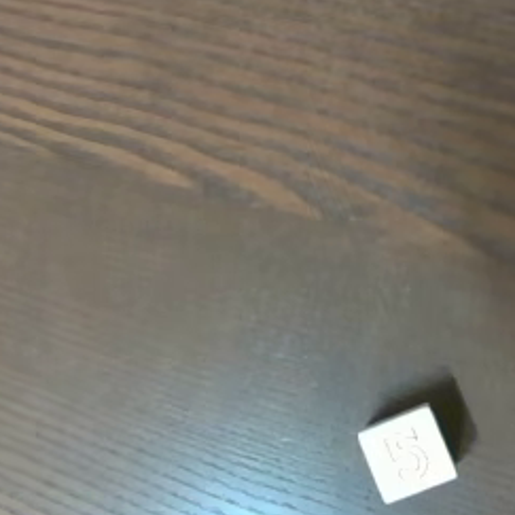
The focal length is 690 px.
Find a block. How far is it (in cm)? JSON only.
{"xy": [407, 456], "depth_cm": 27.0}
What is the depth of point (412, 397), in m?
0.30
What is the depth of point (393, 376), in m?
0.30
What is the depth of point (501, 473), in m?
0.29
